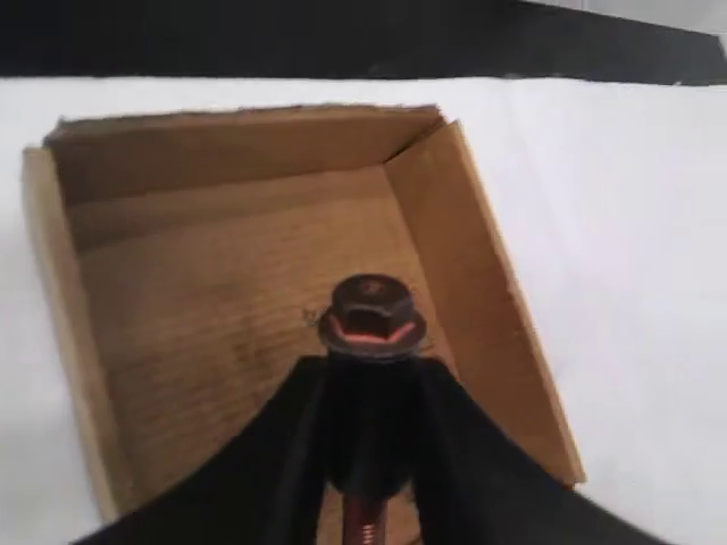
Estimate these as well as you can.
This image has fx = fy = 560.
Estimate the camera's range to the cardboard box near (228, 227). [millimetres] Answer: 207 mm.
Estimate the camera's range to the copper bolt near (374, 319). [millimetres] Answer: 95 mm.
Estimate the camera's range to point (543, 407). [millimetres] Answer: 211 mm.
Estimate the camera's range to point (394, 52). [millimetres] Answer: 283 mm.
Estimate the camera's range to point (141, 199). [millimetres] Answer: 192 mm.
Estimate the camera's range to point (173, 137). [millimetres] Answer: 167 mm.
